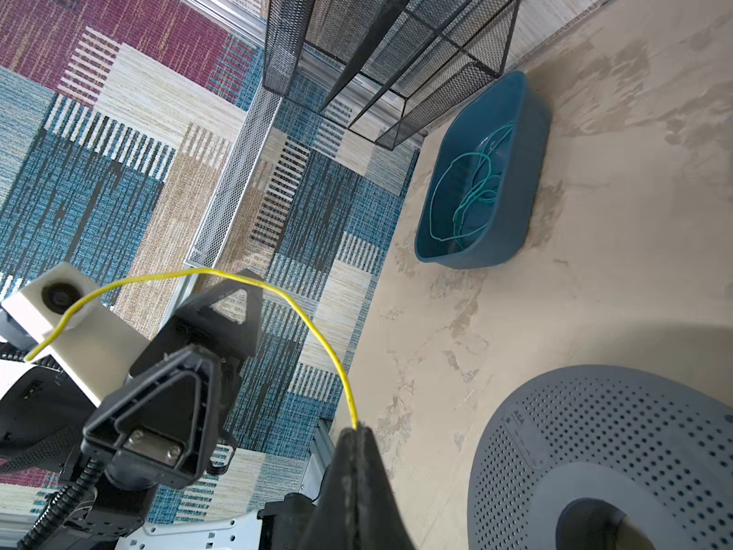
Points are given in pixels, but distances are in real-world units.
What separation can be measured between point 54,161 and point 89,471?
62.4 centimetres

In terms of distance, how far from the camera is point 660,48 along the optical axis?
0.311 metres

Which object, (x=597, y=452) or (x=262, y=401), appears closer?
(x=597, y=452)

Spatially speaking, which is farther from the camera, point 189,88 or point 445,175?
point 189,88

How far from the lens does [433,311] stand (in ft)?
1.641

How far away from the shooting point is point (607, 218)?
0.303 m

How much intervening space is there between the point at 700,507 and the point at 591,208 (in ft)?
0.810

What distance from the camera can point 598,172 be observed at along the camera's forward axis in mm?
327

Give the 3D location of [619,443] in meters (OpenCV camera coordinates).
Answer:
(0.145, 0.091, 0.184)

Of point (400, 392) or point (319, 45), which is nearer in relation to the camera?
point (400, 392)

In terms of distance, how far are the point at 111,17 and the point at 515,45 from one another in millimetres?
761

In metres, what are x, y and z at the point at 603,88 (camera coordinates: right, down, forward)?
(0.266, -0.196, 0.355)

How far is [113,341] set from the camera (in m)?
0.201

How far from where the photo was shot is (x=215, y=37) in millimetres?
657

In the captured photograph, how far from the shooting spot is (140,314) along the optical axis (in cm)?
62.4

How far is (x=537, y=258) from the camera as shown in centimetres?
35.8

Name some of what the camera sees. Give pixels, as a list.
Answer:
- cable (301, 314)

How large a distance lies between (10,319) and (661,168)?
481 millimetres
